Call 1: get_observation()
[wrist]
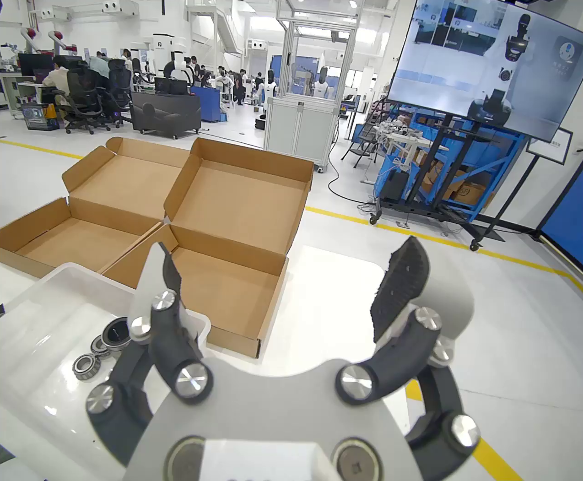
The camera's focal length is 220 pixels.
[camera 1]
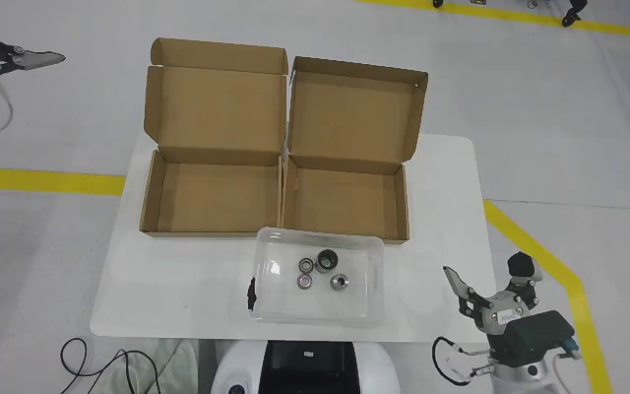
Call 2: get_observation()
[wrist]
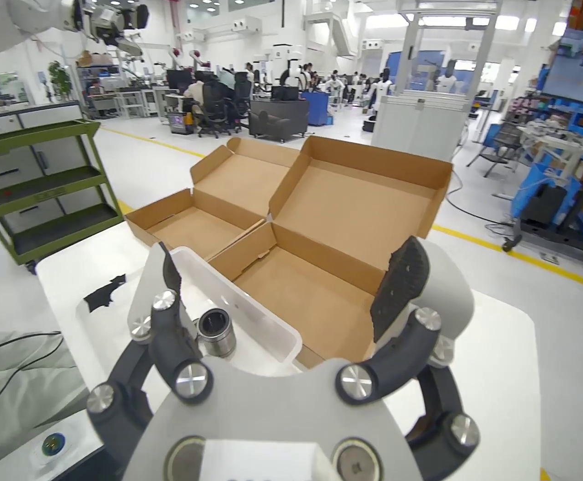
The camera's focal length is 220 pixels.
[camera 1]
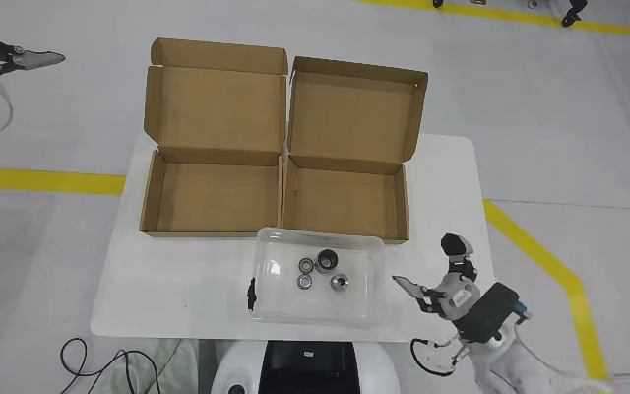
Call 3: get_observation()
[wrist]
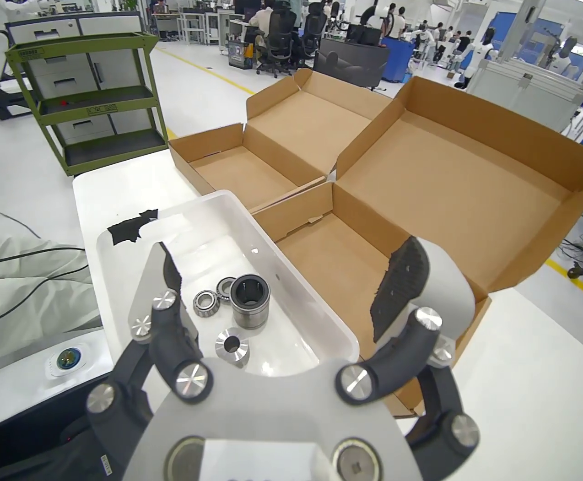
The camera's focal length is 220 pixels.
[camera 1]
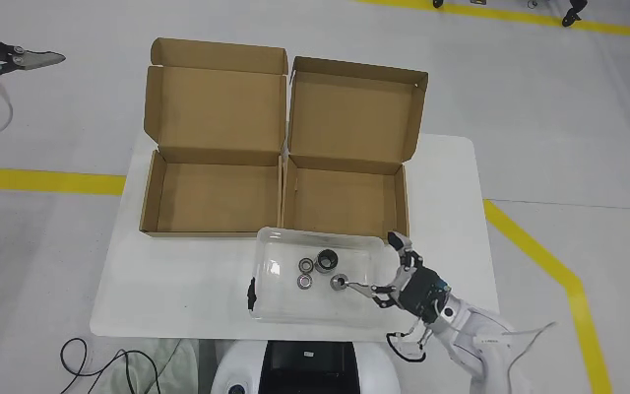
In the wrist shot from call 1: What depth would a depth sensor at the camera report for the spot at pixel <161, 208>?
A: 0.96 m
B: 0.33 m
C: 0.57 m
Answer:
C: 0.57 m
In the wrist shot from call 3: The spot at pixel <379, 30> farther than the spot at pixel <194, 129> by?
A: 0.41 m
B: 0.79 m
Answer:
B: 0.79 m
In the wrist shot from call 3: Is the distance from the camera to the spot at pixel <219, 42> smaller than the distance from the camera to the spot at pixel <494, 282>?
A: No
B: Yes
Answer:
A: No
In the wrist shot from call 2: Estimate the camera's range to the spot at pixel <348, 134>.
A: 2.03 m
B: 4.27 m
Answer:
B: 4.27 m
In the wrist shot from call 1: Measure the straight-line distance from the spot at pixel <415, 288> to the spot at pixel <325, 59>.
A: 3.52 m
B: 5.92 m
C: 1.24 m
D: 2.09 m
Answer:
A: 3.52 m
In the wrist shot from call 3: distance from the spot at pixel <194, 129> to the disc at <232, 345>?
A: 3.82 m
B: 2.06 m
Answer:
B: 2.06 m
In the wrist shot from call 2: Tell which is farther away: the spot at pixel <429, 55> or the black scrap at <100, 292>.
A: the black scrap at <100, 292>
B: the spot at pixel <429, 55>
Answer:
B: the spot at pixel <429, 55>
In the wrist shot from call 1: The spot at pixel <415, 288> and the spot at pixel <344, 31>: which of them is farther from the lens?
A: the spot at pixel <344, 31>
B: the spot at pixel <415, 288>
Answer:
A: the spot at pixel <344, 31>
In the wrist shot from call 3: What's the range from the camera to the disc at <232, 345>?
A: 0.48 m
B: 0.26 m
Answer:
B: 0.26 m
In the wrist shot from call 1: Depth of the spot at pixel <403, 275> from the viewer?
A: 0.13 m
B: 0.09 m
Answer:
B: 0.09 m
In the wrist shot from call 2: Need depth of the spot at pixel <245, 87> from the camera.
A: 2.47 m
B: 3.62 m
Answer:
B: 3.62 m
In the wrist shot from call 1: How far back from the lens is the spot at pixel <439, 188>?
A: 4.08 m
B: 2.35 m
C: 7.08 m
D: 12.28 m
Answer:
B: 2.35 m
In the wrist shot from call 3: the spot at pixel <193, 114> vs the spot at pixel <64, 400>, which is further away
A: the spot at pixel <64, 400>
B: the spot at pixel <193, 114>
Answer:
B: the spot at pixel <193, 114>
